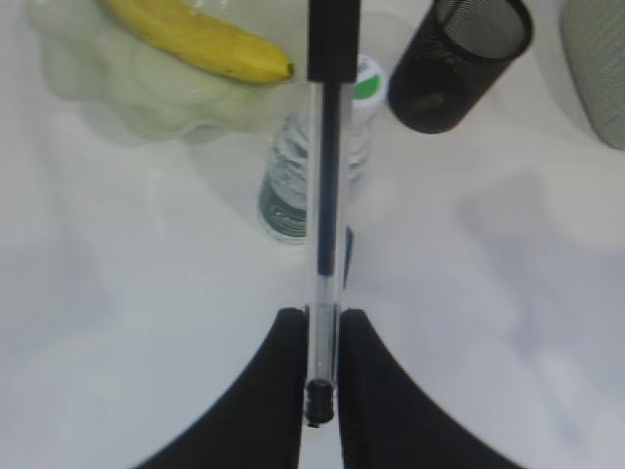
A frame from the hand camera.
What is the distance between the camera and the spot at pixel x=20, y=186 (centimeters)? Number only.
35.9

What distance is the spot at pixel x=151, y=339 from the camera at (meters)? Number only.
0.337

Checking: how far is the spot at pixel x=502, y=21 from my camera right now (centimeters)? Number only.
39.1

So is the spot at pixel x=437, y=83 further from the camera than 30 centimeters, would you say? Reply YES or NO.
YES

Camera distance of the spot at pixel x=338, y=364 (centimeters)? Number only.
11.8

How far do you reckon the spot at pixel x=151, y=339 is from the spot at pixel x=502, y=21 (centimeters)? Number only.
36.4

